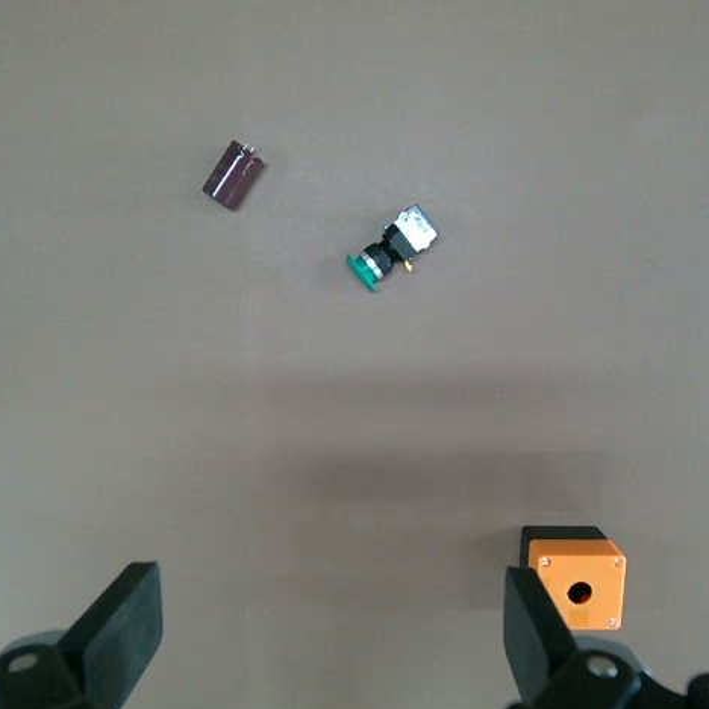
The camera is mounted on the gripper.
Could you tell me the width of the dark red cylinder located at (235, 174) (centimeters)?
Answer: My estimate is 3 centimeters.
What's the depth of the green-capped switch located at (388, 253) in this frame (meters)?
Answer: The camera is 0.51 meters from the green-capped switch located at (388, 253).
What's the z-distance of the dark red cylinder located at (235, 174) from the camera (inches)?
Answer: It's about 20 inches away.
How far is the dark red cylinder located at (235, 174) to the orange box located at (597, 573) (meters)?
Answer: About 0.47 meters.
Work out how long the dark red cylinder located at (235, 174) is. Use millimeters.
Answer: I'd guess 54 millimeters.
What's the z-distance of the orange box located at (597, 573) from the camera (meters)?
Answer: The depth is 0.51 meters.
